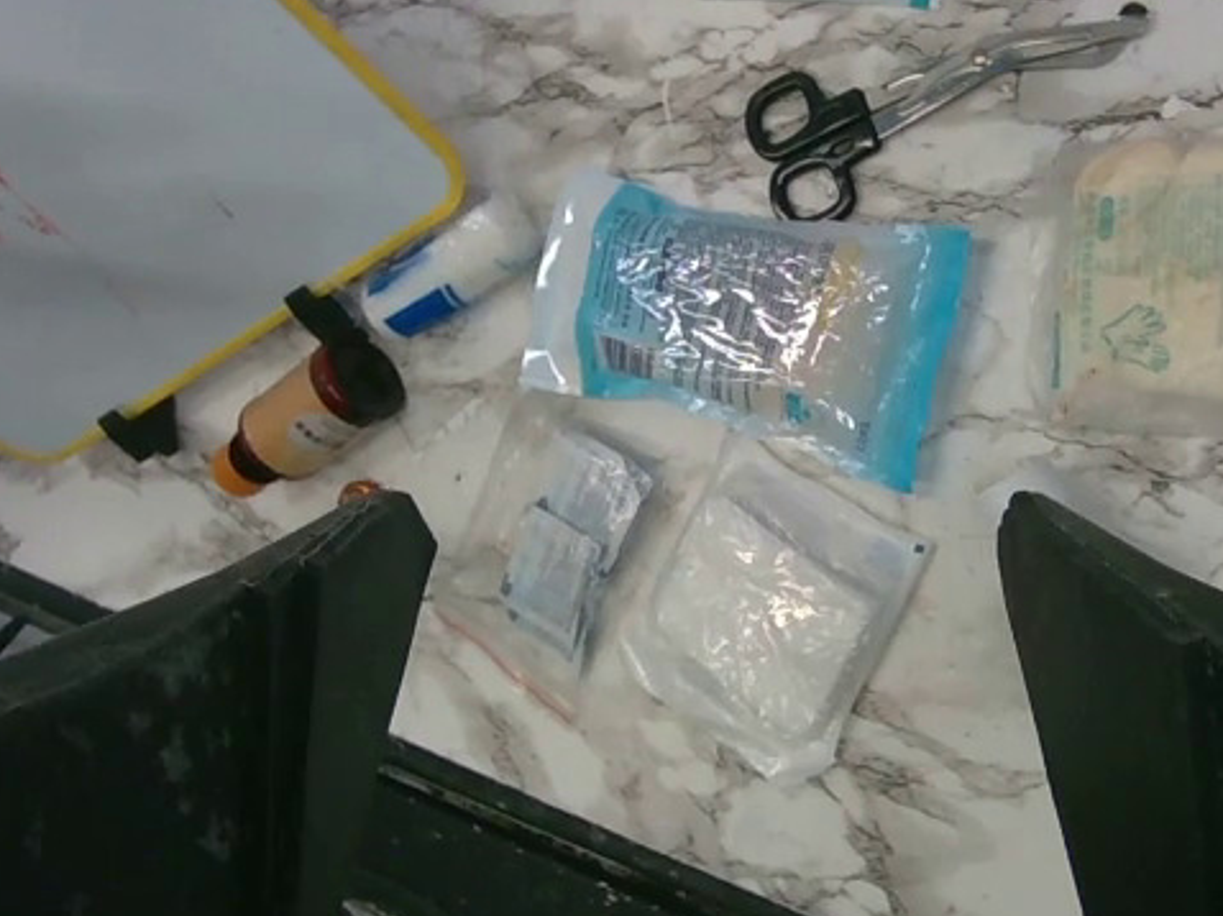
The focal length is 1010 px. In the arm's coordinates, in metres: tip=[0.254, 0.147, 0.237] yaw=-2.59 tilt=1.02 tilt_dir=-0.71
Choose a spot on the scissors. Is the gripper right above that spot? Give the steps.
Scissors: pixel (843, 134)
Going straight down, the gripper lands at: (1016, 481)
Error right in the image: about -0.056 m
Error up in the image: about 0.128 m
Image right, in the arm's axes = (cos(yaw), sin(yaw)) = (cos(-2.59), sin(-2.59)) = (-0.852, -0.524)
Image up, in the arm's axes = (-sin(yaw), cos(yaw)) = (0.524, -0.852)
Move = error right * image right + error up * image up = -0.056 * (-0.852, -0.524) + 0.128 * (0.524, -0.852) = (0.115, -0.080) m
New position = tip + move = (0.254, 0.147) + (0.115, -0.080) = (0.369, 0.067) m
Distance to move = sqrt(0.115^2 + (-0.080)^2) = 0.140 m
Lined up (within 0.02 m)? 0.140 >= 0.02, so no
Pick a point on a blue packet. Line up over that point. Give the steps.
Blue packet: pixel (784, 328)
Going straight down, the gripper lands at: (1016, 481)
Error right in the image: about -0.077 m
Error up in the image: about 0.056 m
Image right, in the arm's axes = (cos(yaw), sin(yaw)) = (cos(-2.59), sin(-2.59)) = (-0.852, -0.524)
Image up, in the arm's axes = (-sin(yaw), cos(yaw)) = (0.524, -0.852)
Move = error right * image right + error up * image up = -0.077 * (-0.852, -0.524) + 0.056 * (0.524, -0.852) = (0.095, -0.007) m
New position = tip + move = (0.254, 0.147) + (0.095, -0.007) = (0.349, 0.140) m
Distance to move = sqrt(0.095^2 + (-0.007)^2) = 0.095 m
Lined up before the move (within 0.02 m)? 0.095 >= 0.02, so no
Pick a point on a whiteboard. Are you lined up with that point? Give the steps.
Whiteboard: pixel (159, 147)
Going straight down, the gripper lands at: (1016, 481)
Error right in the image: about -0.317 m
Error up in the image: about 0.140 m
Image right, in the arm's axes = (cos(yaw), sin(yaw)) = (cos(-2.59), sin(-2.59)) = (-0.852, -0.524)
Image up, in the arm's axes = (-sin(yaw), cos(yaw)) = (0.524, -0.852)
Move = error right * image right + error up * image up = -0.317 * (-0.852, -0.524) + 0.140 * (0.524, -0.852) = (0.343, 0.047) m
New position = tip + move = (0.254, 0.147) + (0.343, 0.047) = (0.597, 0.194) m
Distance to move = sqrt(0.343^2 + 0.047^2) = 0.346 m
Lined up (within 0.02 m)? 0.346 >= 0.02, so no
